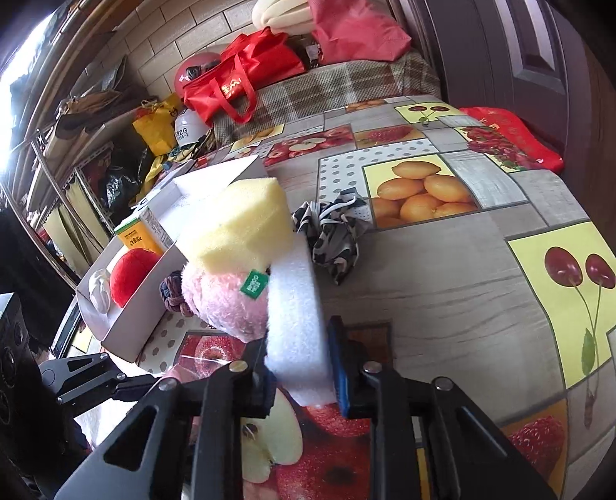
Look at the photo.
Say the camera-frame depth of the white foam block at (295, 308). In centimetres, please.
9.5 centimetres

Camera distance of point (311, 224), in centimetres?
16.8 centimetres

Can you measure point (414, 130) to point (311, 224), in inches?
10.8 inches

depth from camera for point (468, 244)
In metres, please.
0.146 metres

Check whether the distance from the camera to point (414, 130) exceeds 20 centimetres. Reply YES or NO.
YES

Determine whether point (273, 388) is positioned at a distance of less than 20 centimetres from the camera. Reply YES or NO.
YES

